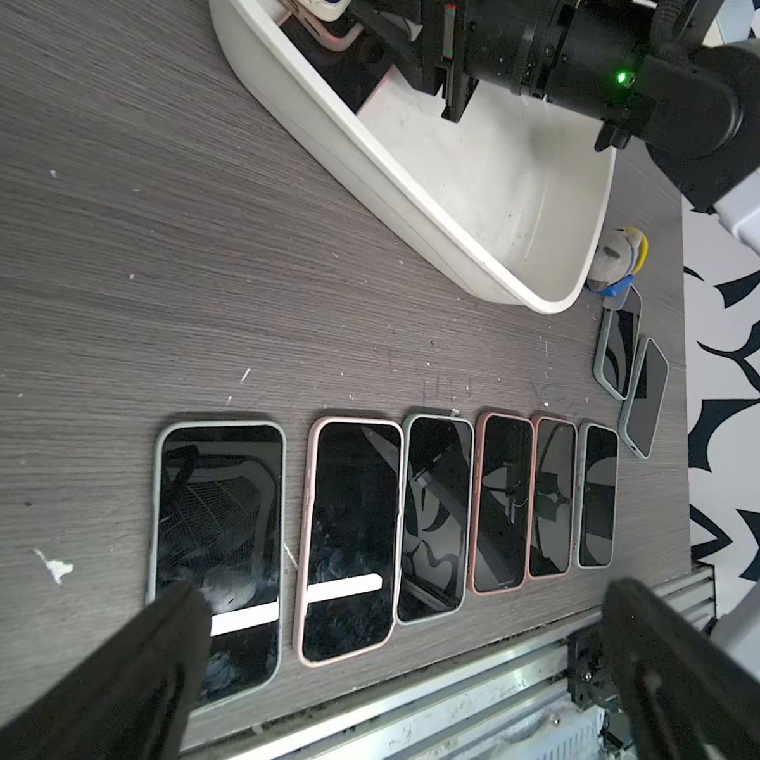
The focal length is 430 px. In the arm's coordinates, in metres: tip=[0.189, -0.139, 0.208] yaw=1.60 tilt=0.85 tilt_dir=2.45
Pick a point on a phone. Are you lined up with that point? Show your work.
Phone: at (219, 463)
Where the gripper would land if lowered straight down: (197, 495)
Gap right in the image ≈ 0.011 m
Gap up in the image ≈ 0.017 m
Image right, in the arm's axes = (cos(yaw), sin(yaw)) = (cos(1.60), sin(1.60)) = (-0.029, 1.000)
Image up, in the arm's axes = (-sin(yaw), cos(yaw)) = (-1.000, -0.029)
Move = gap right · image right + gap up · image up = 0.011 · (-0.029, 1.000) + 0.017 · (-1.000, -0.029) = (-0.017, 0.011) m
New position = tip + move = (0.189, -0.139) + (-0.017, 0.011) = (0.172, -0.128) m
Distance to move = √((-0.017)² + 0.011²) = 0.02025 m
Lined up (within 0.02 m)? 0.02025 ≥ 0.02, so no
